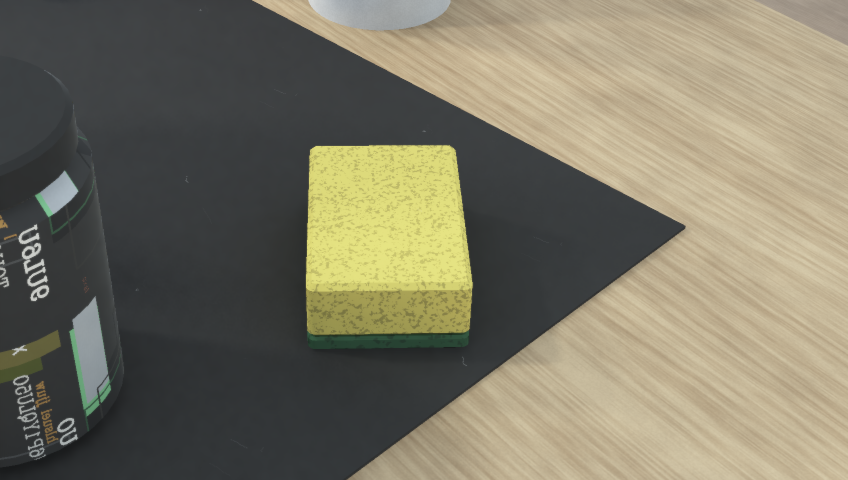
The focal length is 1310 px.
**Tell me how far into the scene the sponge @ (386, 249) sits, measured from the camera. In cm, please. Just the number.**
47.1

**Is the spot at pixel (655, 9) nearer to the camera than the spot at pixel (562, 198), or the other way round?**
spot at pixel (562, 198)

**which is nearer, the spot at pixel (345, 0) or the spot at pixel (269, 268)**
spot at pixel (269, 268)

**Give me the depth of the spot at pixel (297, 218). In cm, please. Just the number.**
53.4

